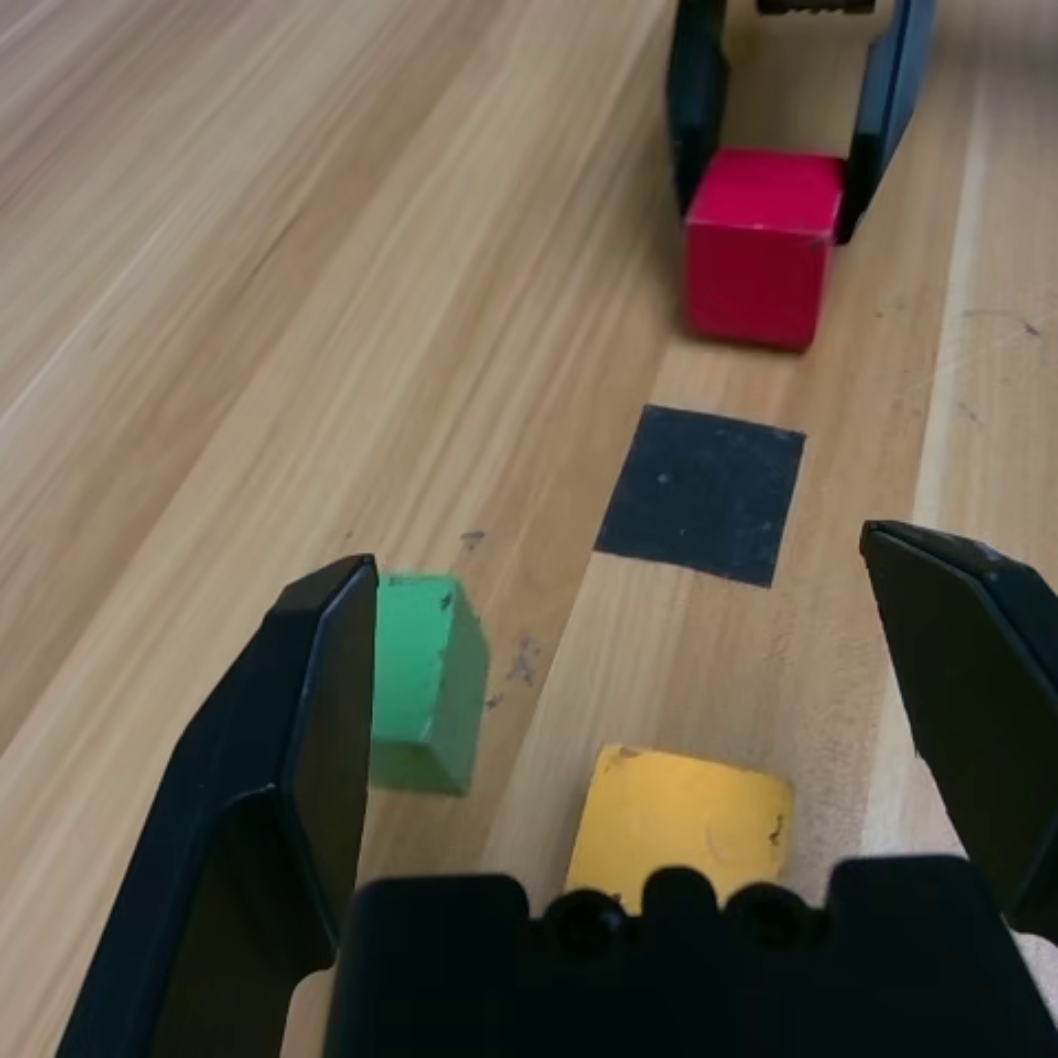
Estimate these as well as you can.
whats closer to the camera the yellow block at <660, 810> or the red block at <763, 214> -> yellow block
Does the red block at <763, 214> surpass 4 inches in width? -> No.
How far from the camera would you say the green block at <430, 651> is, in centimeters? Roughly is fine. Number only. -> 19
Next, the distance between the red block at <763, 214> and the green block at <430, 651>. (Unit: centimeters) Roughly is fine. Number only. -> 15
